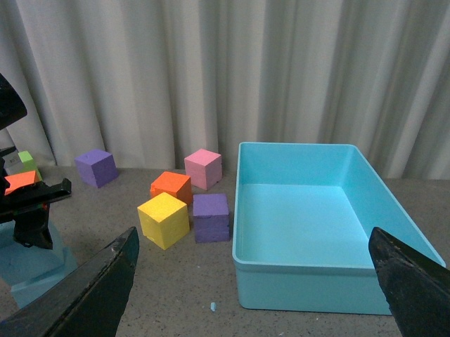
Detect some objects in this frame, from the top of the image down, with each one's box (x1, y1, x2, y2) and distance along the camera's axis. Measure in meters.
1. gray curtain: [0, 0, 450, 179]; 0.601 m
2. light blue plastic bin: [233, 143, 445, 315]; 0.537 m
3. purple cube: [75, 149, 118, 188]; 0.615 m
4. pink cube: [184, 149, 222, 190]; 0.596 m
5. green cube: [18, 151, 42, 180]; 0.621 m
6. orange cube: [150, 171, 193, 205]; 0.518 m
7. yellow cube: [137, 192, 190, 250]; 0.434 m
8. purple cube: [193, 194, 230, 243]; 0.450 m

